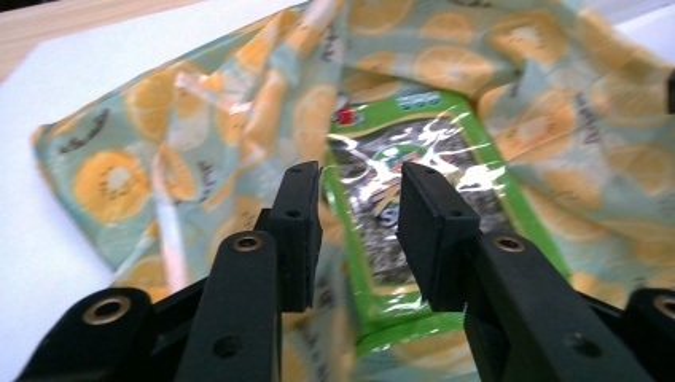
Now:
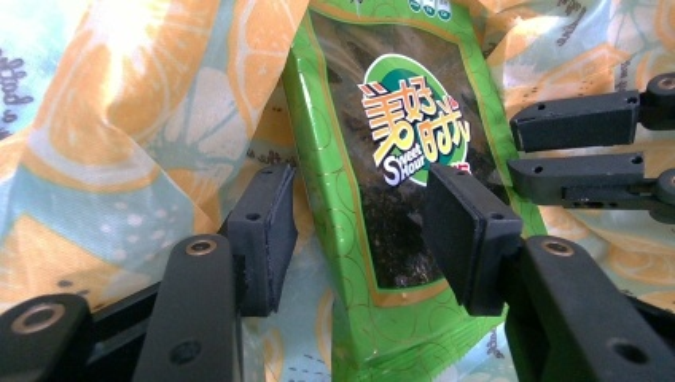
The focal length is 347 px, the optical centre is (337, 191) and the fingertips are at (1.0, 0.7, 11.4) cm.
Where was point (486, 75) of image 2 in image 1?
[480, 130]
